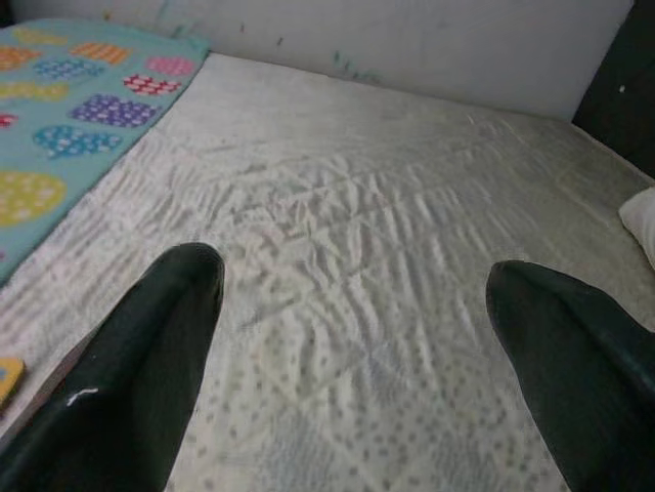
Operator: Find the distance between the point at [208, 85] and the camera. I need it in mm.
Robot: 966 mm.
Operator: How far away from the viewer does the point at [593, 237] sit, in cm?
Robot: 73.9 cm.
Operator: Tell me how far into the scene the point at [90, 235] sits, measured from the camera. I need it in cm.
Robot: 47.8 cm.
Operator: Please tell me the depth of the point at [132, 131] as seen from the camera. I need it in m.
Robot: 0.704 m.
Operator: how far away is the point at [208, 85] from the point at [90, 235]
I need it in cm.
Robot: 60.9 cm.
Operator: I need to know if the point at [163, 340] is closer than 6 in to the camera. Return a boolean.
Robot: True
